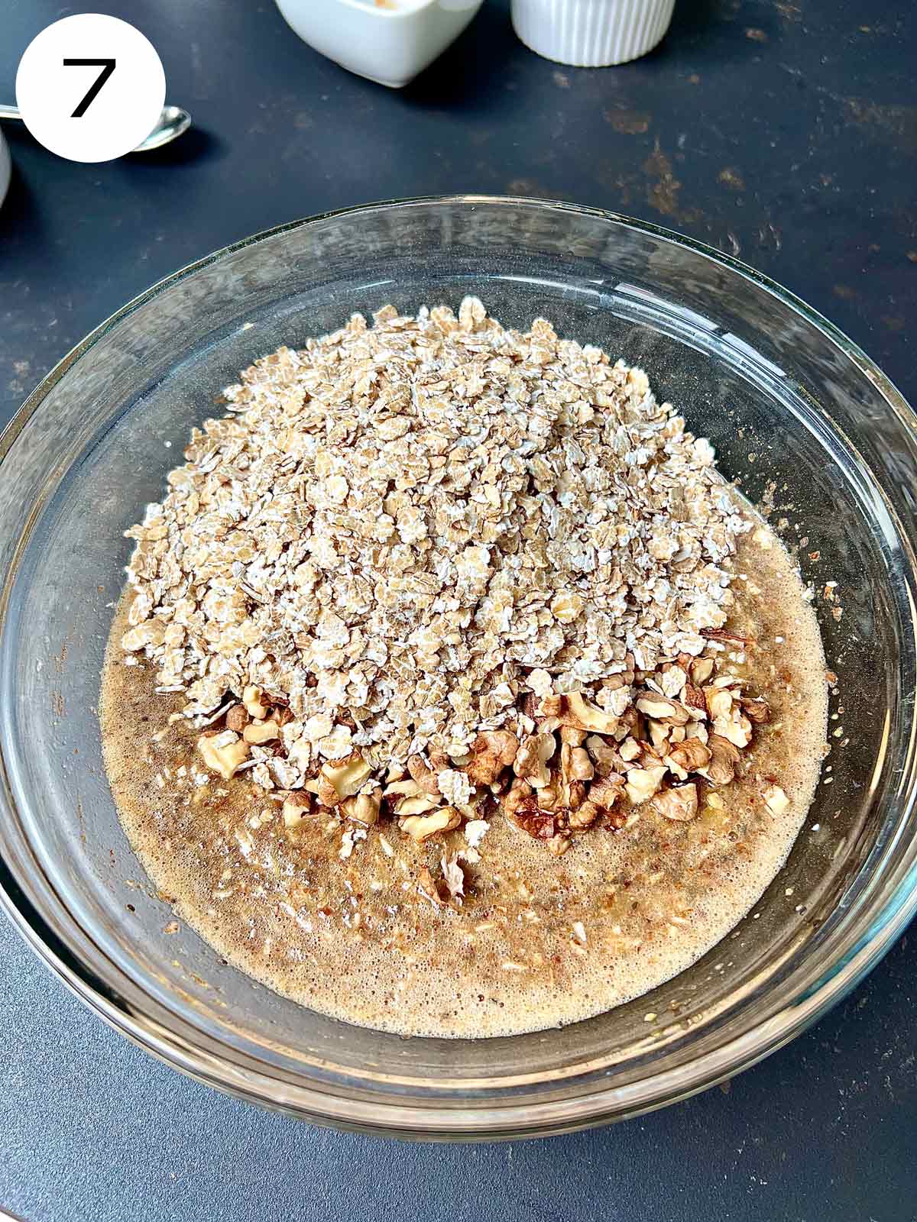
quick q: the rolled oat pile under 18cm from the cam? True or false?

false

From the camera's point of view, is the frothy brown liquid more than 20cm away? True or false?

true

What's the spatial distance between the rolled oat pile located at (x=426, y=556) and the spot at (x=497, y=684)?

approximately 4.0cm

distance from camera to the spot at (x=603, y=937)?

approximately 40.8cm

Distance between the frothy brown liquid located at (x=516, y=884) and the spot at (x=603, y=937) please

approximately 2.7cm

How far does the spot at (x=733, y=5) lie from the point of view of this shot?

approximately 55.2cm

Estimate how far from the lens the spot at (x=497, y=684) is.

approximately 41.2cm

Compute the depth of the spot at (x=735, y=506) in camera coordinates.

approximately 45.4cm

